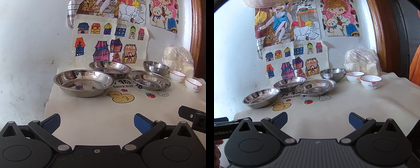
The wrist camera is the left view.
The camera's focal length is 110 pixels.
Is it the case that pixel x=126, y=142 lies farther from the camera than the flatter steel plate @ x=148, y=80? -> Nope
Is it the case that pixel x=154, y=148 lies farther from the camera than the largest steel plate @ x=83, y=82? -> Nope
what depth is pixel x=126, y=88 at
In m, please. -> I'd say 0.345 m.
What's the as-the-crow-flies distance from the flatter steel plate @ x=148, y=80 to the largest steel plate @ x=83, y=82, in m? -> Looks like 0.250 m.
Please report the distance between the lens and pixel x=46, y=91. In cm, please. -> Estimated at 50.1 cm.
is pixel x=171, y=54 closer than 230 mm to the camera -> Nope
